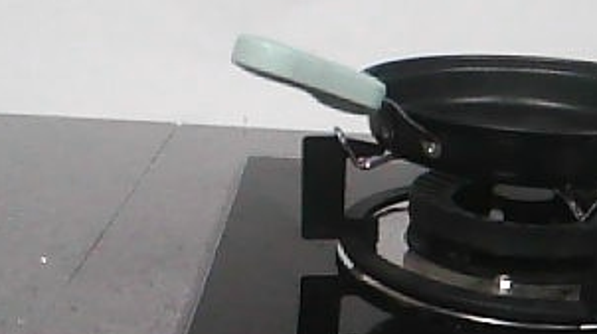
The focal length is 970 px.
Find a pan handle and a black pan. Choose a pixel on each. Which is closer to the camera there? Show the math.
Pan handle: at (350, 89), depth ≈ 36.0 cm
Black pan: at (509, 99), depth ≈ 50.7 cm
Compare the depths: 36.0 < 50.7
Answer: pan handle
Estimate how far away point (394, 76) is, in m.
0.48
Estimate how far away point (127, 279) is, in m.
0.44
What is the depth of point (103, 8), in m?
0.68
